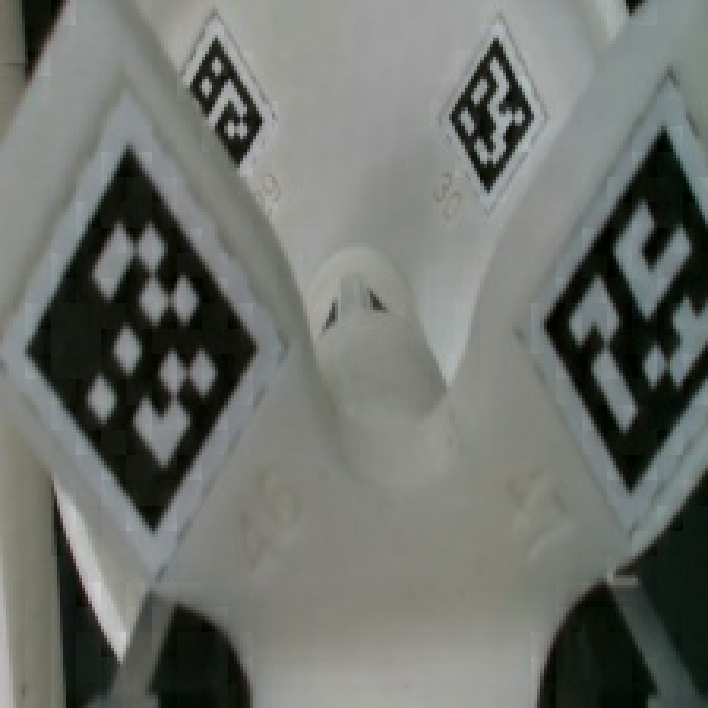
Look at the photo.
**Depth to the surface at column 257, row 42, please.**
6.2 inches

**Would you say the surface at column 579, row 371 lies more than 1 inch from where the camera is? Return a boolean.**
True

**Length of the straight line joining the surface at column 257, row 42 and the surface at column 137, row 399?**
4.4 inches

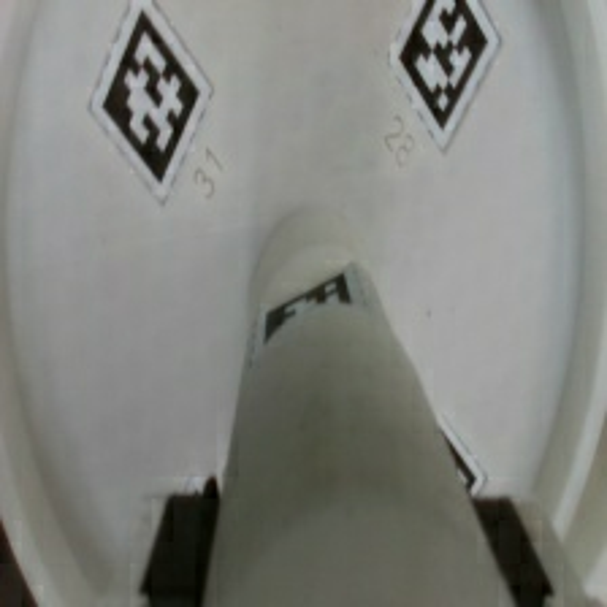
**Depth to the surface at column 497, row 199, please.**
5.6 inches

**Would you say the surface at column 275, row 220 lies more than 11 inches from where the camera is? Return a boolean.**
False

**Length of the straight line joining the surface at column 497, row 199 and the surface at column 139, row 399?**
4.9 inches

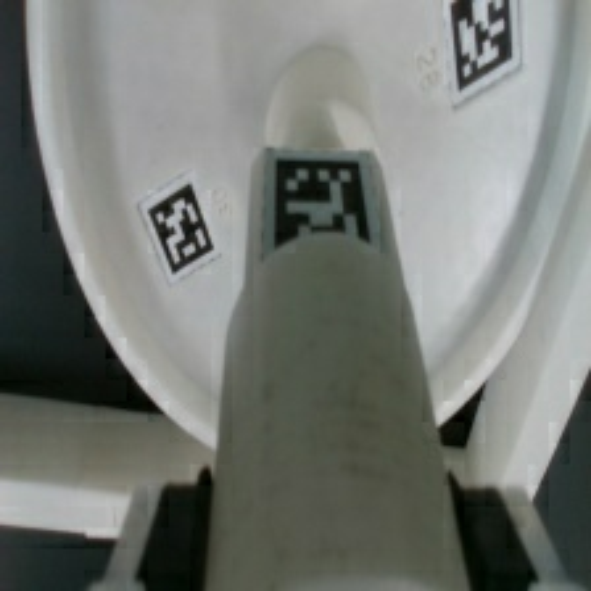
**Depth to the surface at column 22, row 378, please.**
8.1 inches

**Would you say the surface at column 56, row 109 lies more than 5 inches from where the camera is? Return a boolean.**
True

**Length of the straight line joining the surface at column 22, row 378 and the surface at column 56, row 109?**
3.8 inches

